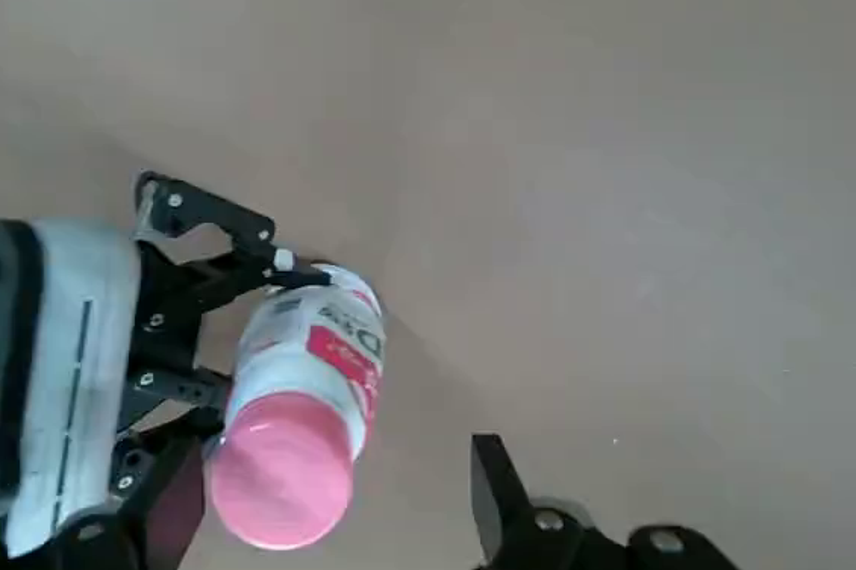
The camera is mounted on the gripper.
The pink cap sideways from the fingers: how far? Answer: 0.6 in left
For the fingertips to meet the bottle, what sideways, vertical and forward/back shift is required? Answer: 0.4 in left; 0.3 in up; 0.1 in forward
